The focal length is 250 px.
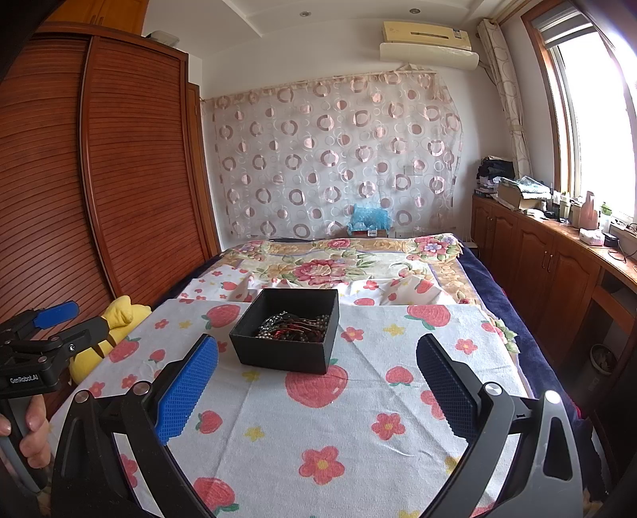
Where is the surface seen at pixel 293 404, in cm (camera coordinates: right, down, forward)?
(-2.8, 16.1, 26.0)

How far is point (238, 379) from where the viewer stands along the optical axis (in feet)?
0.979

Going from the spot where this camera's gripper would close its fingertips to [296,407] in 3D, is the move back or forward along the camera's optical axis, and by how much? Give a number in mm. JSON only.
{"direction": "forward", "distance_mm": 125}

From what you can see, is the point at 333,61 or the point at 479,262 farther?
the point at 333,61

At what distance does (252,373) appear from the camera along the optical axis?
1.017 ft

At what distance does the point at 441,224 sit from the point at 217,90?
8.300ft

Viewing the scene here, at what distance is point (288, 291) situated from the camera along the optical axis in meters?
0.399

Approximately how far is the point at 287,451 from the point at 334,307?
0.204 meters

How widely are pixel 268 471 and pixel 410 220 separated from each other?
2.153 m

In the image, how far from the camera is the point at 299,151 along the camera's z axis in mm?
1980

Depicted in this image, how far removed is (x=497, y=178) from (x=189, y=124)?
89.50 inches

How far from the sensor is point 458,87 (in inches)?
57.42

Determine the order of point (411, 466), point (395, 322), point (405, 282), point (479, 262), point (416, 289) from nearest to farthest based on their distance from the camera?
point (411, 466)
point (395, 322)
point (416, 289)
point (405, 282)
point (479, 262)

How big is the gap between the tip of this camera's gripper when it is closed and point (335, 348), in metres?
0.229

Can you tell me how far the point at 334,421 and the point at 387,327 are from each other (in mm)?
183

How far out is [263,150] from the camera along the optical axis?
201.5 centimetres

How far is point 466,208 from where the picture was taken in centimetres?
190.3

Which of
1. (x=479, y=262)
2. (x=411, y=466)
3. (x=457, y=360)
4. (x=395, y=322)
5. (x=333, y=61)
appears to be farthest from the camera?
(x=333, y=61)

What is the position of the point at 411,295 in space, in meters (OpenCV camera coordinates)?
(0.334, 0.095, 0.830)

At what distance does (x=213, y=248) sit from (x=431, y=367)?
171.6 centimetres

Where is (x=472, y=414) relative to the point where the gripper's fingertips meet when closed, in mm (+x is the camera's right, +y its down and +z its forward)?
(46, 8, -75)

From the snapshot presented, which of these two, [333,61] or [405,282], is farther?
[333,61]

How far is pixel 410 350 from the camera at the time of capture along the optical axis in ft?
1.035

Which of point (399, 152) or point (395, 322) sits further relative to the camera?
point (399, 152)

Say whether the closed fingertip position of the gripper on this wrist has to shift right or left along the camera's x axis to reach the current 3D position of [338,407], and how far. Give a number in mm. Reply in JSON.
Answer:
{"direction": "right", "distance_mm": 23}

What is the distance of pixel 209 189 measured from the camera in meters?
2.233

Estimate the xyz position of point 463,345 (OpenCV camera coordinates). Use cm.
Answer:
(21.3, 11.3, 30.1)
